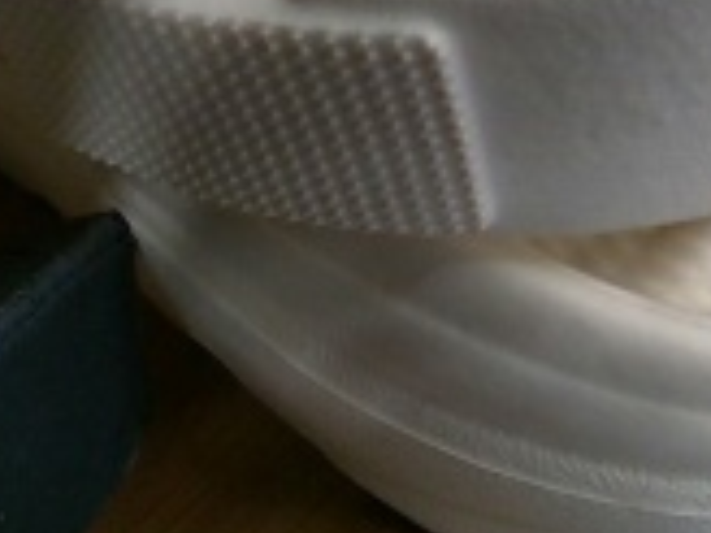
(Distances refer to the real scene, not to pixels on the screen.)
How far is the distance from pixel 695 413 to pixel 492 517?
0.079 feet

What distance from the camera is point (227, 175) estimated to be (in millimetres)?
64

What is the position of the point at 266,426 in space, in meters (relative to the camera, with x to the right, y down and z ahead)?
(-0.010, 0.020, 0.123)

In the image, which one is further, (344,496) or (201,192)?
(344,496)

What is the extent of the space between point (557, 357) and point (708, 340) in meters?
0.01

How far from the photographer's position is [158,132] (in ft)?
0.21

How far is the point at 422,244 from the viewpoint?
6.6cm

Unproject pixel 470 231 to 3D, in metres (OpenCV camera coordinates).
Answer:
(0.008, -0.002, 0.061)

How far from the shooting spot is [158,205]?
0.08m

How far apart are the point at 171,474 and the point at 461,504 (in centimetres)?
5.2

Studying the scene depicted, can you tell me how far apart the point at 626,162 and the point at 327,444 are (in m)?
0.04

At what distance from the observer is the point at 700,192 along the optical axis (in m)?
0.06

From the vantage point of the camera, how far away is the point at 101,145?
0.227 ft

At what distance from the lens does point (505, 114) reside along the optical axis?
53 mm

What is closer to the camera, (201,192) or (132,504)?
(201,192)

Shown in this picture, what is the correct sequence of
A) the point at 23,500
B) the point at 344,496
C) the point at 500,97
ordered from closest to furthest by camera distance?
the point at 500,97 < the point at 23,500 < the point at 344,496

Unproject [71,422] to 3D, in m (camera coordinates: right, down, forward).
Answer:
(-0.022, 0.012, 0.082)

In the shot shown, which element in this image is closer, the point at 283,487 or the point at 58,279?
the point at 58,279

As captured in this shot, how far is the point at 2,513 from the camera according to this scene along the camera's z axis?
0.07m

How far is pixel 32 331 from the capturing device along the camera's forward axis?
7.6cm

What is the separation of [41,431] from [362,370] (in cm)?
2.5

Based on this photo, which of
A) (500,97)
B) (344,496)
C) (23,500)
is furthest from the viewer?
(344,496)

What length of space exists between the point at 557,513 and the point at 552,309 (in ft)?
0.07
